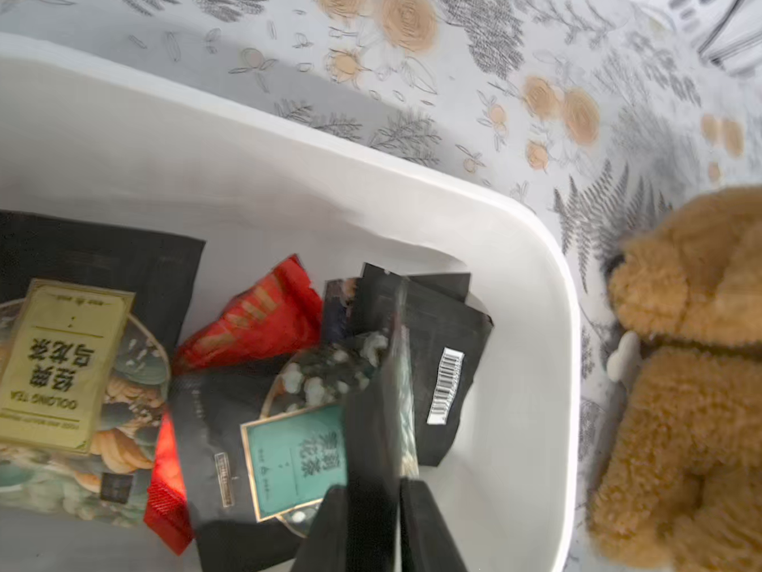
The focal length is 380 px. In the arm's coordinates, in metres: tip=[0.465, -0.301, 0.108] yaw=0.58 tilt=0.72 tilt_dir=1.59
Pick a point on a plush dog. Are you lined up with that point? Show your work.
Plush dog: pixel (738, 388)
Spot straight below the gripper: (371, 499)
Offset right in the image ≈ 0.237 m
Offset up in the image ≈ 0.009 m
Image right, in the arm's axes = (cos(yaw), sin(yaw)) = (cos(0.58), sin(0.58)) = (0.836, 0.548)
Image up, in the arm's axes = (-sin(yaw), cos(yaw)) = (-0.548, 0.836)
Move = offset right × image right + offset up × image up = 0.237 × (0.836, 0.548) + 0.009 × (-0.548, 0.836) = (0.193, 0.137) m
Goal = tip + move = (0.465, -0.301) + (0.193, 0.137) = (0.658, -0.164) m
Length of the move = √(0.193² + 0.137²) = 0.237 m
Lined up (within 0.02 m)? 0.237 ≥ 0.02, so no
